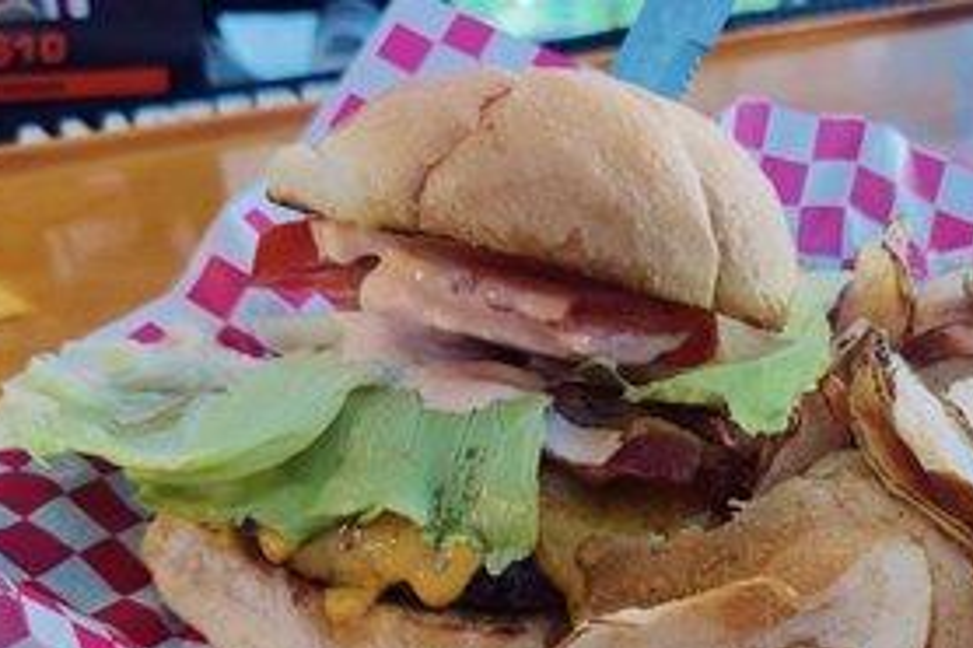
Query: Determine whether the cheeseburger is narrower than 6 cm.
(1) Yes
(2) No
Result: 2
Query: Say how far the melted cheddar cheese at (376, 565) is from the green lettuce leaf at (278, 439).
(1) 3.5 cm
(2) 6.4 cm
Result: 1
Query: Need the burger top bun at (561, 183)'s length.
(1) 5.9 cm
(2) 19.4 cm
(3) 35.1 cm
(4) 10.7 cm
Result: 4
